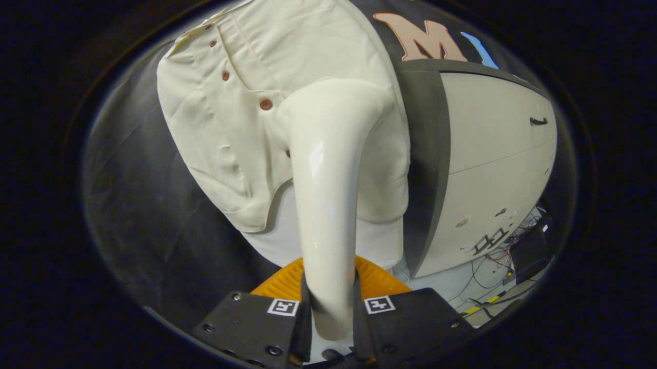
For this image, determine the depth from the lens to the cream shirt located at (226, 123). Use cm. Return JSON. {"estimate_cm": 17}
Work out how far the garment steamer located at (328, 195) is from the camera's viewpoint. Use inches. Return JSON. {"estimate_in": 4}
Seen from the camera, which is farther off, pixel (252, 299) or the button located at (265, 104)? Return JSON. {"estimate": "button located at (265, 104)"}
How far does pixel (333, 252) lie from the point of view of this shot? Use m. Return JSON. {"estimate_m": 0.09}
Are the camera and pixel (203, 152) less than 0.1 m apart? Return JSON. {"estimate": false}
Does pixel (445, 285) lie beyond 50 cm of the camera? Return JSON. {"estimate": true}
